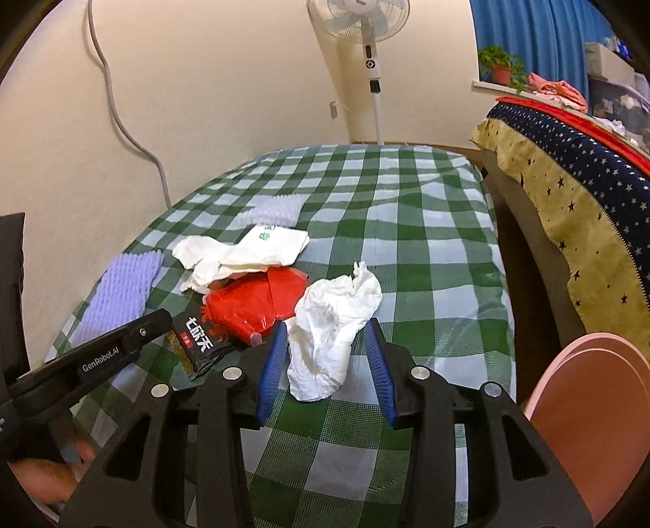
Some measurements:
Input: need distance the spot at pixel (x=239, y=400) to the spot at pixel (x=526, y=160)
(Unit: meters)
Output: 0.737 m
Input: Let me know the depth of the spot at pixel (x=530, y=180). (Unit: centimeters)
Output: 43.3 cm
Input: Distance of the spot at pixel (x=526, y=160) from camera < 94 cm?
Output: yes
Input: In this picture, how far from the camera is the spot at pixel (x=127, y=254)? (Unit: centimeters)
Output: 24.4 cm
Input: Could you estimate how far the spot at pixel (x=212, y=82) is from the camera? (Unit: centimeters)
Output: 38.2 cm
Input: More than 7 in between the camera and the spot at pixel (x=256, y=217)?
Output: yes
